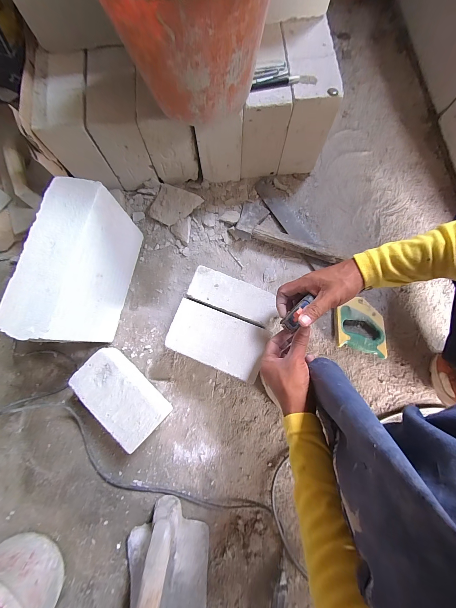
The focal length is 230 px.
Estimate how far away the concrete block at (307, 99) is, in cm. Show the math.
Opposite edges: (313, 19), (309, 173)
Actual span ≈ 37.8 cm
Span in the image = √((313 − 309)² + (173 − 19)²) = 154 px
Depth = focal length × actual span / span in the image = 230 × 37.8 / 154 = 56.5 cm
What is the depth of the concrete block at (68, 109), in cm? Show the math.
Opposite edges: (40, 48), (75, 177)
Actual span ≈ 31.8 cm
Span in the image = √((75 − 40)² + (177 − 48)²) = 134 px
Depth = focal length × actual span / span in the image = 230 × 31.8 / 134 = 54.6 cm
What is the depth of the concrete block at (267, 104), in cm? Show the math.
Opposite edges: (278, 23), (241, 179)
Actual span ≈ 39.0 cm
Span in the image = √((278 − 241)² + (179 − 23)²) = 160 px
Depth = focal length × actual span / span in the image = 230 × 39.0 / 160 = 56.1 cm
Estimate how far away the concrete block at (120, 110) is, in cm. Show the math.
Opposite edges: (102, 48), (130, 190)
Actual span ≈ 35.0 cm
Span in the image = √((130 − 102)² + (190 − 48)²) = 145 px
Depth = focal length × actual span / span in the image = 230 × 35.0 / 145 = 55.5 cm
